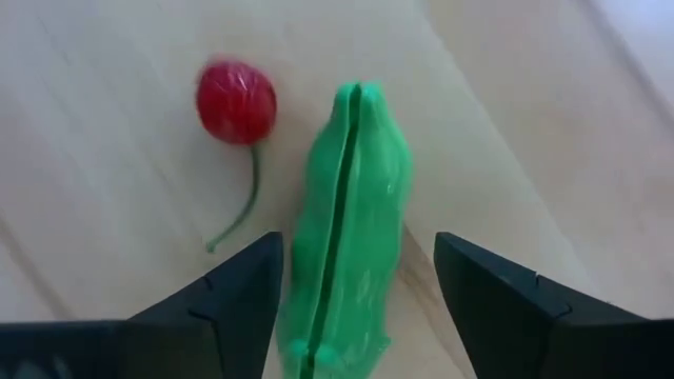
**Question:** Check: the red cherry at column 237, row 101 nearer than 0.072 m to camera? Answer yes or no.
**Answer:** no

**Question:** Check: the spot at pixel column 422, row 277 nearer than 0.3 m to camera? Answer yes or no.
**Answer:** yes

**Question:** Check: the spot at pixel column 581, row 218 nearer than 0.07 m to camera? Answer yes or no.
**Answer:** no

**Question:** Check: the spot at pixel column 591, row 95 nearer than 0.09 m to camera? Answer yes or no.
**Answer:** no

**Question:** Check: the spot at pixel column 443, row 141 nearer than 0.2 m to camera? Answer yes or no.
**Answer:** yes

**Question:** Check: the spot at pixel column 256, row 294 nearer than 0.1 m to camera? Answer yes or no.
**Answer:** yes

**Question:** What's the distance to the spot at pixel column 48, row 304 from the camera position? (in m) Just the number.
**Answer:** 0.13

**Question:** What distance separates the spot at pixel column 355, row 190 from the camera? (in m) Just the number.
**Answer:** 0.09

